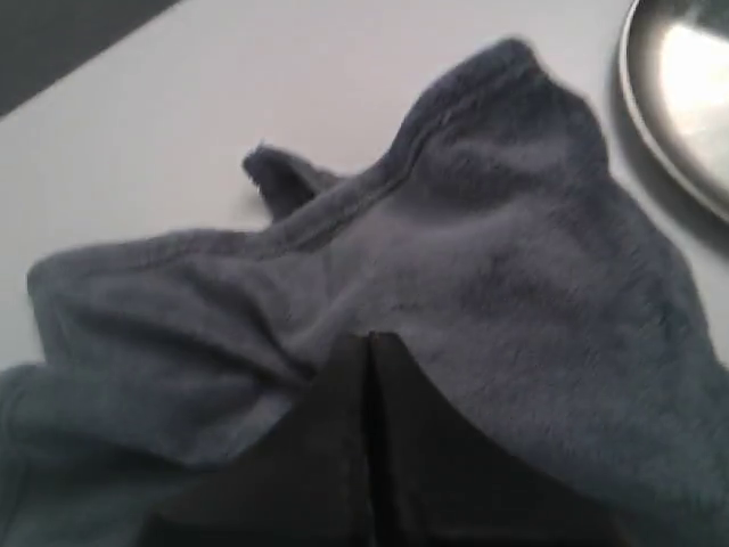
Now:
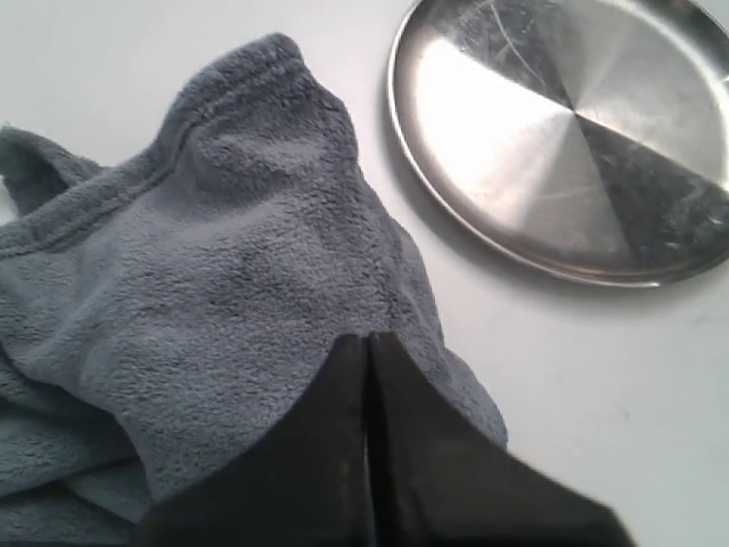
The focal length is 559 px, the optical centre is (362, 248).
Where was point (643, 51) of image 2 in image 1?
out of view
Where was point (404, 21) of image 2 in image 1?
[634, 4]
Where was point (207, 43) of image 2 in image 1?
[425, 50]
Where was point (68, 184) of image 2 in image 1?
[314, 192]
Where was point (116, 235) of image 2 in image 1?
[360, 238]
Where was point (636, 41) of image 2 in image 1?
out of view
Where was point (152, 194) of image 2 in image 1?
[389, 199]
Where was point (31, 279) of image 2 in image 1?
[289, 277]
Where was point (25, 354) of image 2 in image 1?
[290, 340]
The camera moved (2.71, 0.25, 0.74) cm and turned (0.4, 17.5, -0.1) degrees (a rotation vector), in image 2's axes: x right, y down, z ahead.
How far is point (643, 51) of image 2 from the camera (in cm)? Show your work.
Match in image 1: out of view, so can't triangulate
Depth ≈ 39.8 cm
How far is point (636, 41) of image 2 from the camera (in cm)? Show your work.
Match in image 1: out of view, so can't triangulate
Depth ≈ 40.0 cm
